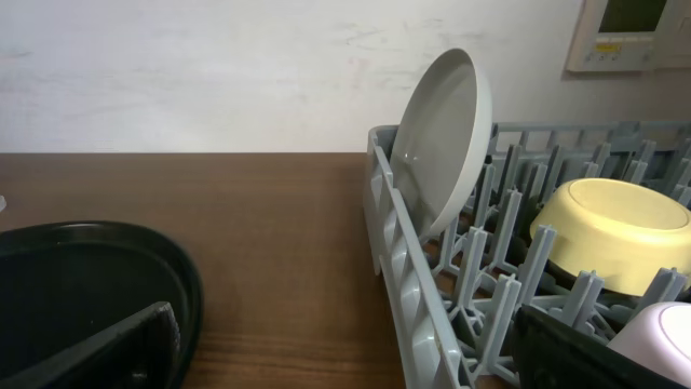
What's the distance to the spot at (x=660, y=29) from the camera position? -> 506mm
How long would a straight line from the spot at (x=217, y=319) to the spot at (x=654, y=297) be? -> 325mm
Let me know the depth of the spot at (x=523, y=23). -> 515mm
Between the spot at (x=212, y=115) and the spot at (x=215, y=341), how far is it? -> 421mm
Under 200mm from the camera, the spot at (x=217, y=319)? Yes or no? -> No
